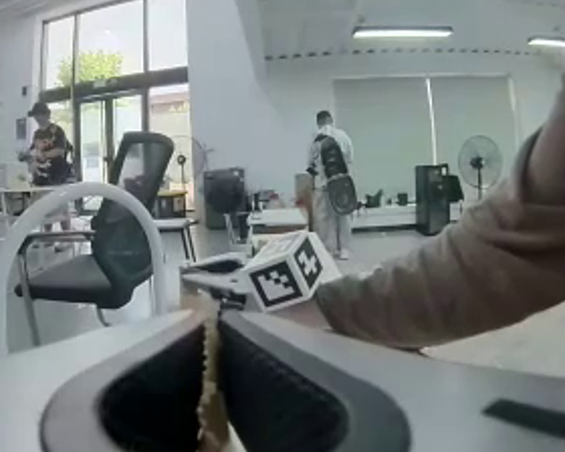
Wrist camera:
The estimated depth of pixel x=416, y=220 from the camera is 5.02m.
Between pixel x=9, y=188 and pixel x=309, y=5, the distance is 3.64m.
Along the camera's viewing axis, pixel x=249, y=11 is 2.44m out.
Pixel x=366, y=9 lies at a distance from pixel x=416, y=220 of about 3.33m.
The estimated depth of pixel x=418, y=222 from the camera is 4.98m.
The range from the camera to pixel x=23, y=55 is 4.29m.
A straight line from pixel x=249, y=11 to pixel x=418, y=222 would be 4.06m long.
The front-to-back separation from pixel x=9, y=188 back to pixel x=366, y=9 is 0.77m.
